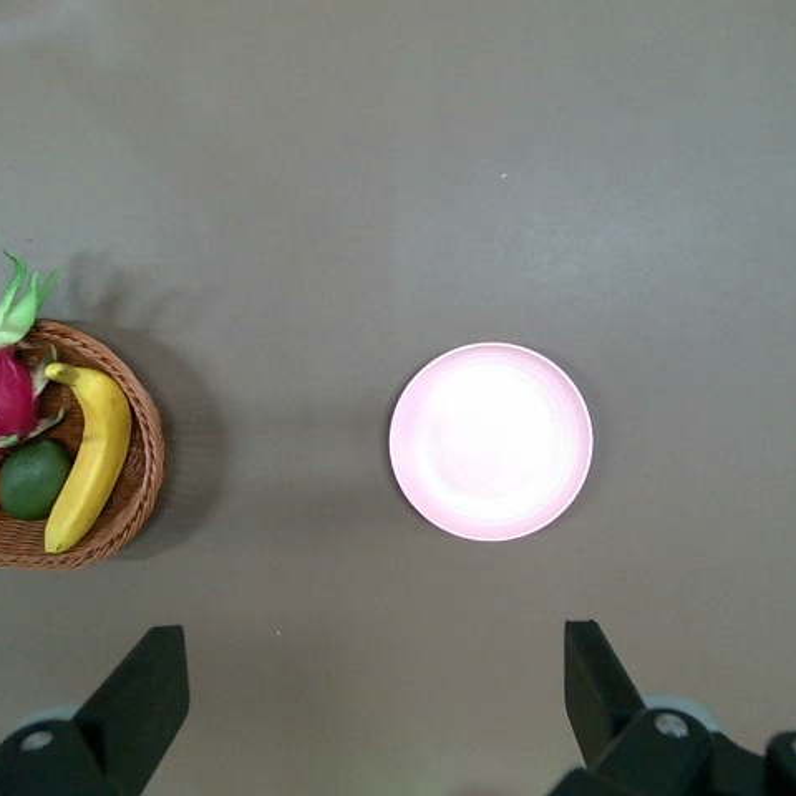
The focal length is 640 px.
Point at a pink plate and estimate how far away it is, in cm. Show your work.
Pixel: (491, 440)
Edges: (388, 442), (592, 442)
Size in the image = 592 - 388 = 204 px
True size ≈ 19.7 cm
Distance = focal length × true size / size in the image = 640 × 19.7 / 204 = 61.8 cm
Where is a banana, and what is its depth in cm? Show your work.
Pixel: (88, 456)
Edges: (86, 532), (91, 368)
Size in the image = √((91 - 86)² + (532 - 368)²) = 164 px
True size ≈ 16.3 cm
Distance = focal length × true size / size in the image = 640 × 16.3 / 164 = 63.6 cm
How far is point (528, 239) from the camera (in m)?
0.616
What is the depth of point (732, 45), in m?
0.581
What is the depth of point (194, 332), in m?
0.649
